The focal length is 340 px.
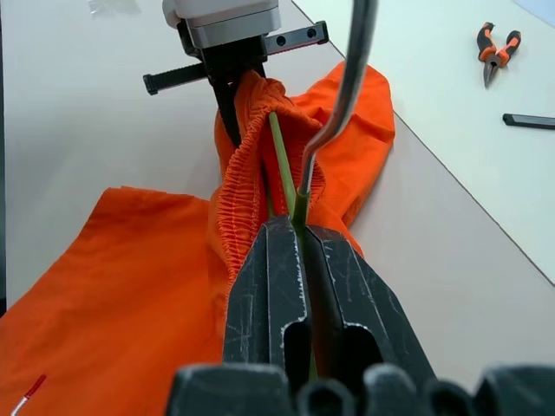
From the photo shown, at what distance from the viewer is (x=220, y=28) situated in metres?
0.179

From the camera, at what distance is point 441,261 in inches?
10.69

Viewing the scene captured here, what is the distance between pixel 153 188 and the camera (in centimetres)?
29.2

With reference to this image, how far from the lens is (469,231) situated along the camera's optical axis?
0.955 feet

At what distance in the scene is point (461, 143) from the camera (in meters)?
0.358

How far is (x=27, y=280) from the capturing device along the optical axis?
0.773 feet

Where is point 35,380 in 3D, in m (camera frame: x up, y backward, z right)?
(-0.099, -0.195, -0.136)

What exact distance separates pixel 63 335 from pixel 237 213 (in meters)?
0.151

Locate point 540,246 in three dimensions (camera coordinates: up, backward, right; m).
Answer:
(-0.033, -0.287, 0.223)

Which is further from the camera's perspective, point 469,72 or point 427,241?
point 469,72

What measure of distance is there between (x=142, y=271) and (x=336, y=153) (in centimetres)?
18.5

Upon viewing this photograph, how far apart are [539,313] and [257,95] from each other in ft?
0.842

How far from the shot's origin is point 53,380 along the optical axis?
0.196 meters

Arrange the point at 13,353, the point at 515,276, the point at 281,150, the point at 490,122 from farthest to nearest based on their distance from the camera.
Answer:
1. the point at 490,122
2. the point at 515,276
3. the point at 13,353
4. the point at 281,150

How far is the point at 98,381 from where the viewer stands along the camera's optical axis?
198mm

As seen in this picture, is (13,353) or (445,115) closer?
(13,353)

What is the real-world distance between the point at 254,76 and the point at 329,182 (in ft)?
0.381

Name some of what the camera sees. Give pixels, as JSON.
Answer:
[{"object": "thin olive wire hanger", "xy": [282, 165]}]
